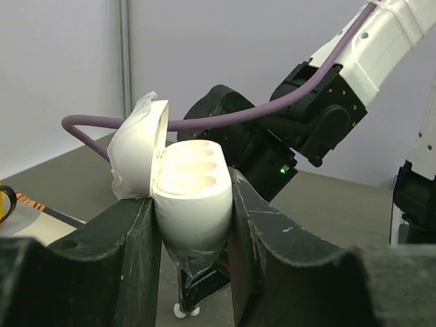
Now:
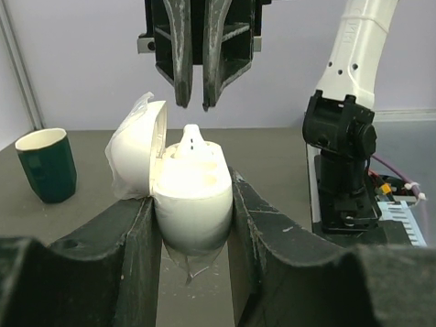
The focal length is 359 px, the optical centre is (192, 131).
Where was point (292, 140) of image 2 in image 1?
[379, 200]
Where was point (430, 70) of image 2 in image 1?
out of view
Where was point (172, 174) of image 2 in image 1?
moved
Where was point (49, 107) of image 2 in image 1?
hidden
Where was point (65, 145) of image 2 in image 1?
hidden
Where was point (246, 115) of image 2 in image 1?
[332, 164]
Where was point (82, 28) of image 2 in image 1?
[190, 48]
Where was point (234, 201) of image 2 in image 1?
on the gripper
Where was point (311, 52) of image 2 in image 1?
[418, 115]
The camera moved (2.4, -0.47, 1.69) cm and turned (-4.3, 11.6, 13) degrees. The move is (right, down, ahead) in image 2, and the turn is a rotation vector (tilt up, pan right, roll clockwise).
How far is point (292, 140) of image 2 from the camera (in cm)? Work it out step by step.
Match in image 1: (379, 200)
Lens distortion: small
Without the rotation = (379, 200) rotated by (4.3, -11.6, -13) degrees = (300, 136)
Shift in x = 300 - 292 = 8 px, too small to triangulate
Estimated depth ≈ 72.2 cm
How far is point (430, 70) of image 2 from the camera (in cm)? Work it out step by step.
Match in image 1: out of view, so can't triangulate
Estimated depth ≈ 73.1 cm
